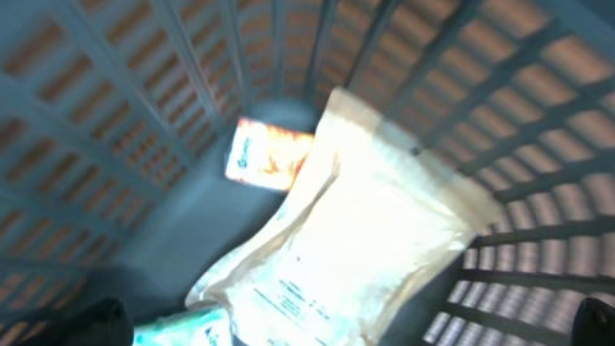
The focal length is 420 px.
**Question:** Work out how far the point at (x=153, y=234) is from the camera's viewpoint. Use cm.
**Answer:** 33.3

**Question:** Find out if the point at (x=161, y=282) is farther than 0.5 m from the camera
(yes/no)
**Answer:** No.

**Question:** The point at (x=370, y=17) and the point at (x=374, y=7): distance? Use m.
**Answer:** 0.009

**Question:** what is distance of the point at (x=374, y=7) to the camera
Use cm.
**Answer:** 22.4

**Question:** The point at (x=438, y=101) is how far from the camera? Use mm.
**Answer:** 255

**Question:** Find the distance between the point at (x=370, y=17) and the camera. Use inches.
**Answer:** 9.1

